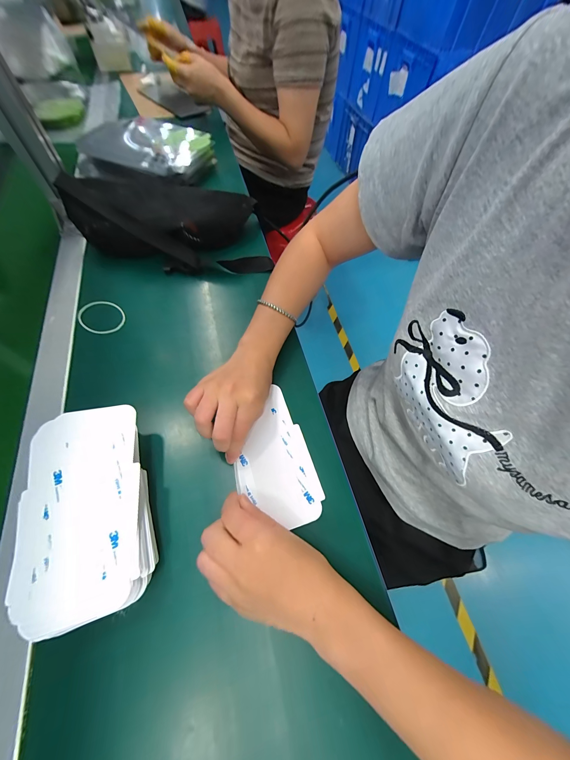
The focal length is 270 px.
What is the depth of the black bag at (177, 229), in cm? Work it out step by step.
Opposite edges: (68, 217), (268, 258)
Real span: about 32.9 cm
Span in the image = sqrt((268 - 68)^2 + (258 - 217)^2) = 204 px
Distance from the camera = focal length * real span / span in the image = 270 * 32.9 / 204 = 43.5 cm
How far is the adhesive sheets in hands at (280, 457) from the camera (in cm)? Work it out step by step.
Opposite edges: (271, 387), (318, 518)
Real span: about 15.8 cm
Span in the image = sqrt((318 - 271)^2 + (518 - 387)^2) = 139 px
Distance from the camera = focal length * real span / span in the image = 270 * 15.8 / 139 = 30.7 cm
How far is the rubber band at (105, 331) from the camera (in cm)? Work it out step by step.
Opposite edges: (76, 318), (126, 318)
Real span: about 6.9 cm
Span in the image = 126 - 76 = 50 px
Distance from the camera = focal length * real span / span in the image = 270 * 6.9 / 50 = 37.3 cm
